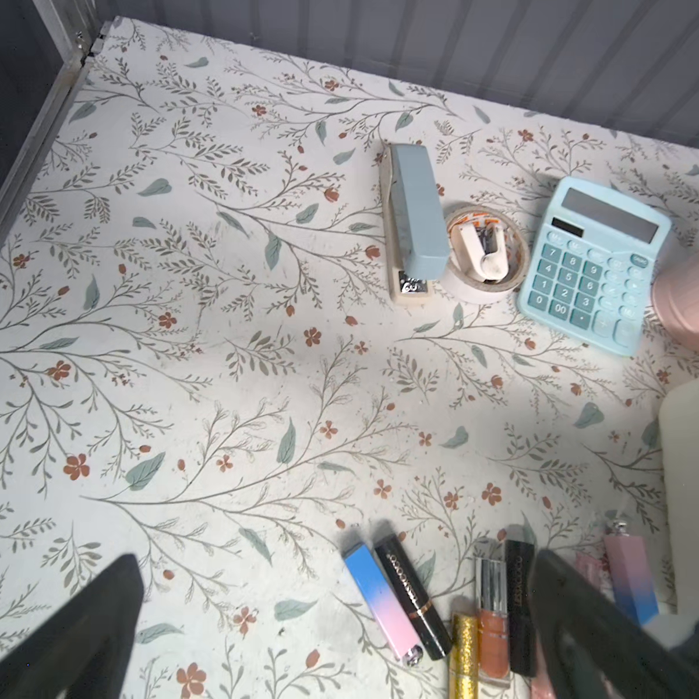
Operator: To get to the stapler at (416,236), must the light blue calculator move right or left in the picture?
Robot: left
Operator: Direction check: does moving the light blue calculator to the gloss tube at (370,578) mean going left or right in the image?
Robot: left
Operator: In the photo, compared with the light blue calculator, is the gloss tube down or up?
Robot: down
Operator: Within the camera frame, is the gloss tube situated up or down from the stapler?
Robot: down
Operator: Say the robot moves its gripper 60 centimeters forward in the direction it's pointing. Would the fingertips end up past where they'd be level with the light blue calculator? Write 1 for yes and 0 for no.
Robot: 1
